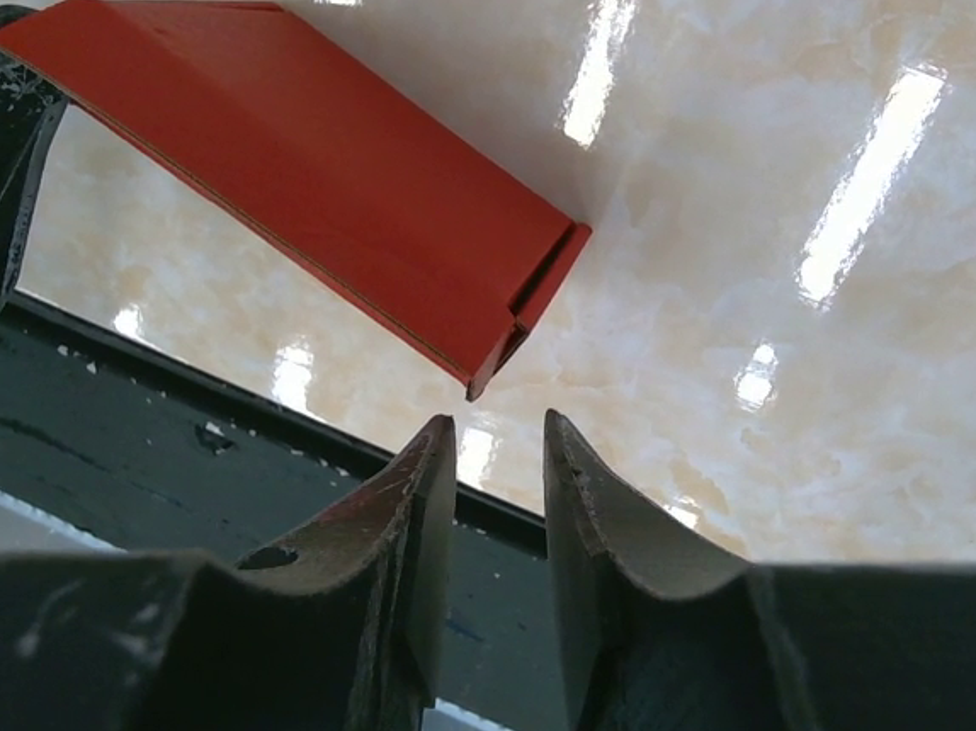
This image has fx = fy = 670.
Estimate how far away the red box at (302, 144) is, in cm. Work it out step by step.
Actual size ≈ 12.5 cm
Edges: (110, 2), (537, 319)
Apparent size = √((537 - 110)² + (319 - 2)²) = 532 px
Distance = focal length × actual size / apparent size = 670 × 12.5 / 532 = 15.7 cm
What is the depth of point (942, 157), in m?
0.19
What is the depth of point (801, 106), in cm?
19.1
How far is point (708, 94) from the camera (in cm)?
19.7
